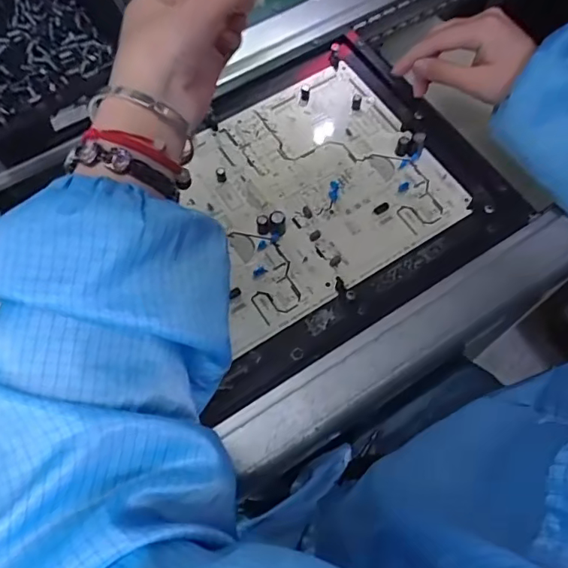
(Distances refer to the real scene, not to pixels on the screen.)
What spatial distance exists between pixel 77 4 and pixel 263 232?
0.292 m

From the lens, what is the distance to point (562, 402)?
21.0cm

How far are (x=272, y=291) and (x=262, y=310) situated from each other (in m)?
0.018

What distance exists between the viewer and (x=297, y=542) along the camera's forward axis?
500mm

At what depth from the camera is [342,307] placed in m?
0.415

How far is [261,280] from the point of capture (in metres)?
0.427

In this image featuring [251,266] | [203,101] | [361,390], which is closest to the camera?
[203,101]

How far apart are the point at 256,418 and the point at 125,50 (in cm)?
24.4

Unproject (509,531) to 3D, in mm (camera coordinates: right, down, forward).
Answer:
(86, 94, 203)

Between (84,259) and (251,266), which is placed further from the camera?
(251,266)

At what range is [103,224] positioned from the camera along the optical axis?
0.233 metres

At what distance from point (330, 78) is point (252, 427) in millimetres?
344

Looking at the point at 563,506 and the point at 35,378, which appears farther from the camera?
the point at 35,378

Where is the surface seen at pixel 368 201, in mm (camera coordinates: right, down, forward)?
(73, -71, 461)

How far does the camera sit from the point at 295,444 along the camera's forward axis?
14.44 inches

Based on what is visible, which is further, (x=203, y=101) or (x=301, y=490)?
(x=301, y=490)

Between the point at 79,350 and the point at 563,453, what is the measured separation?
194 millimetres

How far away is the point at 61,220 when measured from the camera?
9.08 inches

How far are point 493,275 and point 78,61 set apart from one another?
41.2 centimetres

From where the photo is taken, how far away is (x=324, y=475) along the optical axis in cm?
52.7

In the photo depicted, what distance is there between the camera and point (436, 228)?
0.450 meters

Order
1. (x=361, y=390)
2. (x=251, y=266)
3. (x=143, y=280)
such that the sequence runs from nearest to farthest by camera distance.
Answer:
(x=143, y=280), (x=361, y=390), (x=251, y=266)

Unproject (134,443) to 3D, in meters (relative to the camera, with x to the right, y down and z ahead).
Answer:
(-0.064, 0.068, 0.229)
